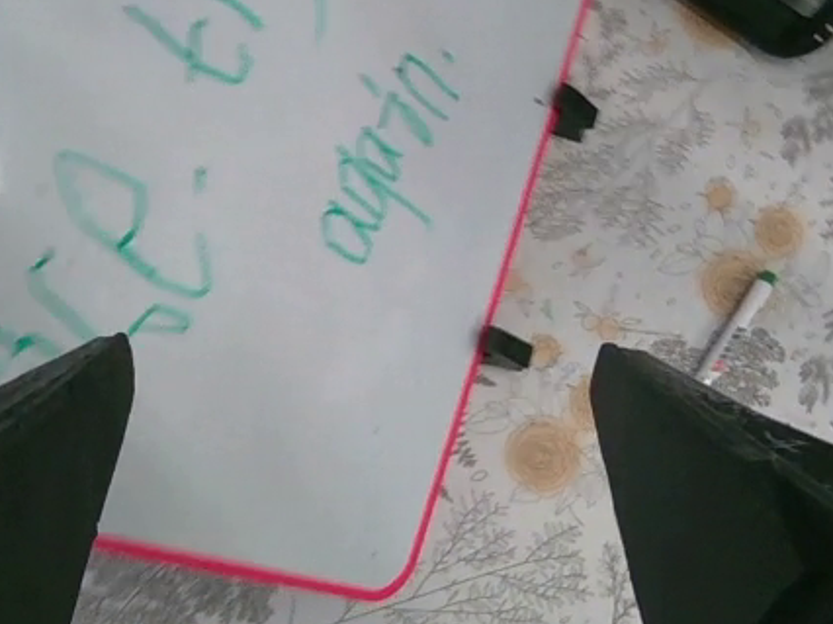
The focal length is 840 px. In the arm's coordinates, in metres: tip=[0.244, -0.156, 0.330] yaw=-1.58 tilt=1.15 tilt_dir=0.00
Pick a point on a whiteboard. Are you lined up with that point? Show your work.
Whiteboard: pixel (206, 147)
Going straight down, the gripper lands at: (381, 445)
Gap right in the image ≈ -0.065 m
Gap up in the image ≈ 0.106 m
Image right, in the arm's axes = (cos(yaw), sin(yaw)) = (cos(-1.58), sin(-1.58)) = (-0.009, -1.000)
Image up, in the arm's axes = (-sin(yaw), cos(yaw)) = (1.000, -0.009)
Move = gap right × image right + gap up × image up = -0.065 × (-0.009, -1.000) + 0.106 × (1.000, -0.009) = (0.107, 0.064) m
New position = tip + move = (0.244, -0.156) + (0.107, 0.064) = (0.351, -0.092) m
Length of the move = √(0.107² + 0.064²) = 0.125 m
Lined up (within 0.02 m)? 0.125 ≥ 0.02, so no
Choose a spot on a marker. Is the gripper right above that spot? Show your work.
Marker: pixel (757, 294)
Going straight down, the gripper lands at: (381, 445)
Gap right in the image ≈ 0.210 m
Gap up in the image ≈ 0.084 m
Image right, in the arm's axes = (cos(yaw), sin(yaw)) = (cos(-1.58), sin(-1.58)) = (-0.009, -1.000)
Image up, in the arm's axes = (-sin(yaw), cos(yaw)) = (1.000, -0.009)
Move = gap right × image right + gap up × image up = 0.210 × (-0.009, -1.000) + 0.084 × (1.000, -0.009) = (0.082, -0.211) m
New position = tip + move = (0.244, -0.156) + (0.082, -0.211) = (0.326, -0.367) m
Length of the move = √(0.082² + (-0.211)²) = 0.226 m
Lined up (within 0.02 m)? 0.226 ≥ 0.02, so no
